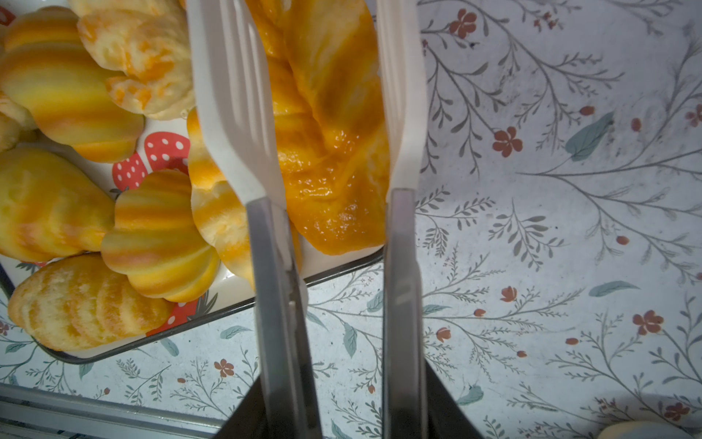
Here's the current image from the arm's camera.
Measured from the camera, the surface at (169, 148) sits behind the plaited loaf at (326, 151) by 4.6 cm.
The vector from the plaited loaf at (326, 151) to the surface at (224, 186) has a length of 6.6 cm.
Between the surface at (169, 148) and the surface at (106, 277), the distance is 10.3 cm.
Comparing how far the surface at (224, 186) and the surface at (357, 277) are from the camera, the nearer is the surface at (224, 186).
